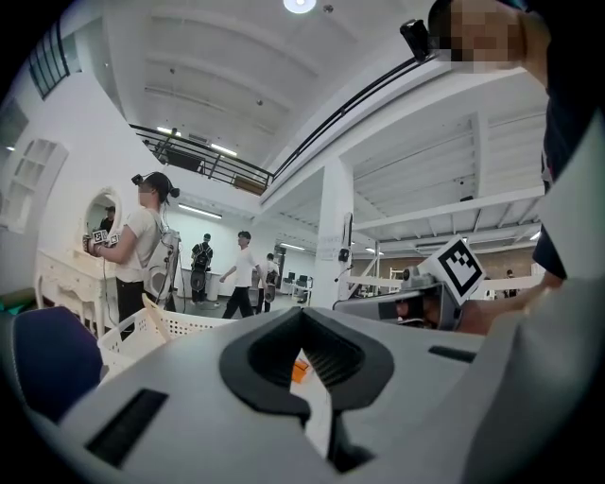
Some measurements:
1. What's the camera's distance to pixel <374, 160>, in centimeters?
160.8 centimeters
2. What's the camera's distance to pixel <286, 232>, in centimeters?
486.2 centimeters
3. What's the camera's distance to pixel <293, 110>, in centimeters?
369.0 centimeters
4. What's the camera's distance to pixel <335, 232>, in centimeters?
117.8 centimeters
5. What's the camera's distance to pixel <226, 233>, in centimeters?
400.3 centimeters
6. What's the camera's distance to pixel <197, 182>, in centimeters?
267.2 centimeters
